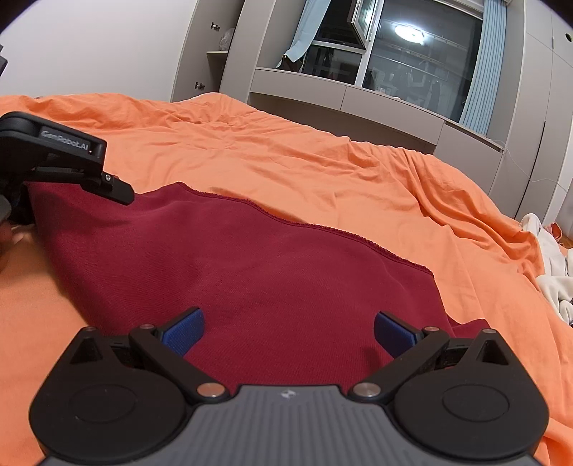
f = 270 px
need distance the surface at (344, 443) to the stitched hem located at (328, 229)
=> Roughly 28.5 centimeters in a straight line.
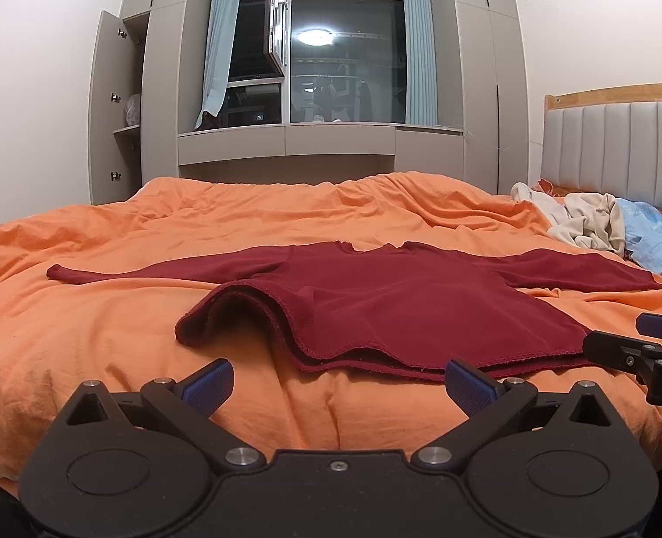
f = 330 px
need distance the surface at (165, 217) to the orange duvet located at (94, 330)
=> Roughly 102.1 centimeters in a straight line.
